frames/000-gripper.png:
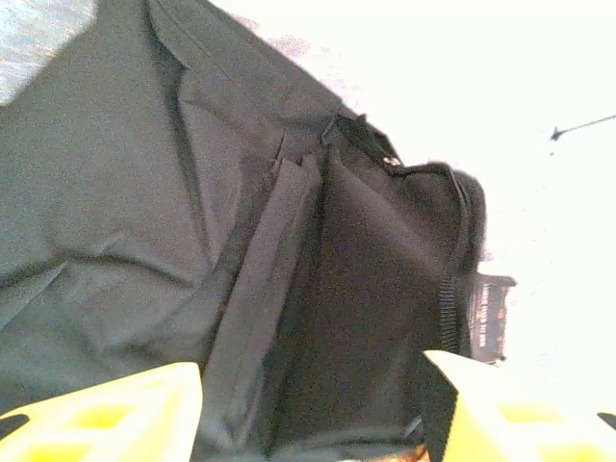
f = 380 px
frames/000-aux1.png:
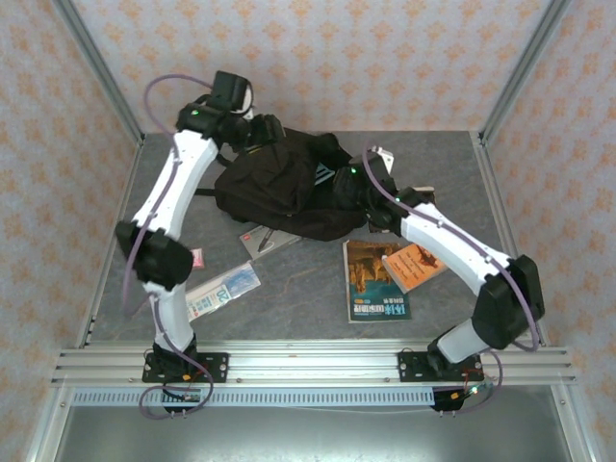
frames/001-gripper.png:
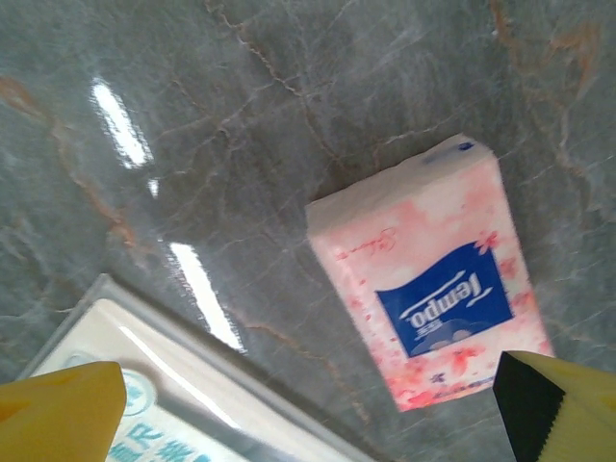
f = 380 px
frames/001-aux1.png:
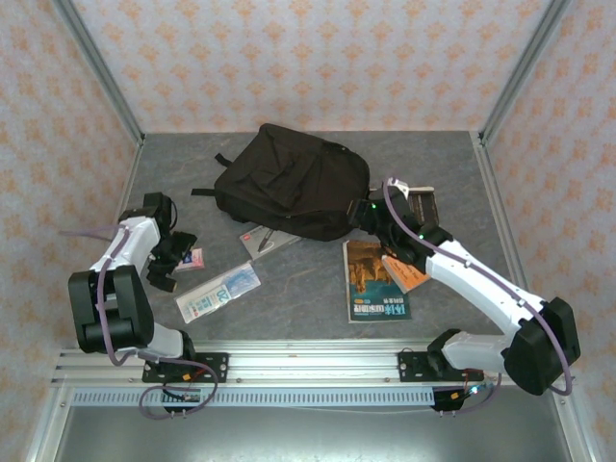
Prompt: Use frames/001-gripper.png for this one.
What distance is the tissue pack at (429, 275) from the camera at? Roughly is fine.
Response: Looks like 102 mm.

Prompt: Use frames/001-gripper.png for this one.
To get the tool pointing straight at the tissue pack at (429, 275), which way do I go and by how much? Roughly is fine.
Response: 33 mm right and 17 mm up.

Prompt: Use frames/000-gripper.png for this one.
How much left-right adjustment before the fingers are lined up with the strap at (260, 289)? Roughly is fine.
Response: Probably 33 mm left.

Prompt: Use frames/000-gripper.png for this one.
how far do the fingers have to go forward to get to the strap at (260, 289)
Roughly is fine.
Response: Something like 146 mm.

